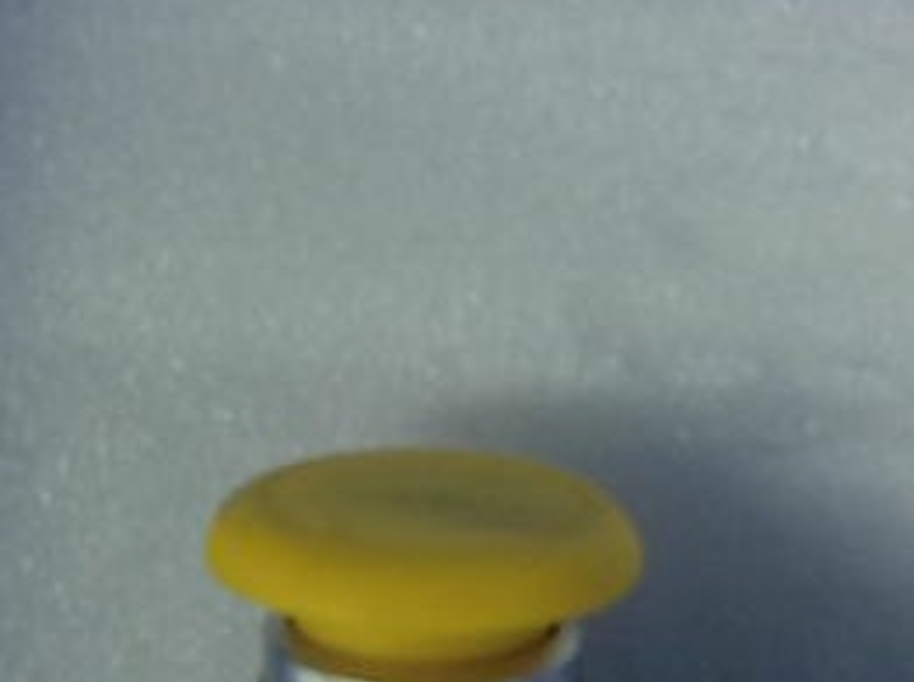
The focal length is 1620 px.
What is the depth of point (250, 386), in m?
0.174
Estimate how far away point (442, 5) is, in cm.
16.9
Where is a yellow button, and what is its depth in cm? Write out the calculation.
Position in the image: (407, 554)
Opposite edges: (208, 557), (639, 557)
Size in the image = 639 − 208 = 431 px
Physical size ≈ 3.8 cm
Depth = focal length × physical size / size in the image = 1620 × 3.8 / 431 = 14.3 cm
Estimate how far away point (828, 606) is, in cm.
17.7
